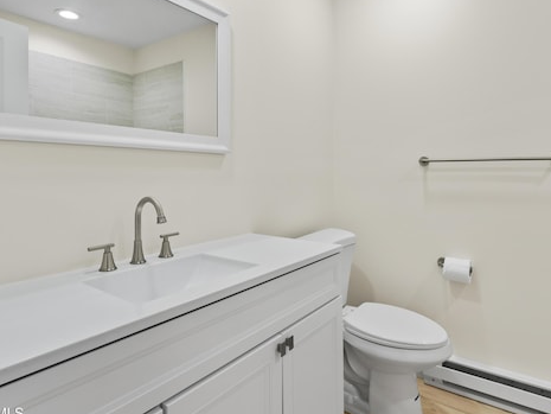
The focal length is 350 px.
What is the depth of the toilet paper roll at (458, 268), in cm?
179.0
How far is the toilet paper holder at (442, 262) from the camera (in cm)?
189.2
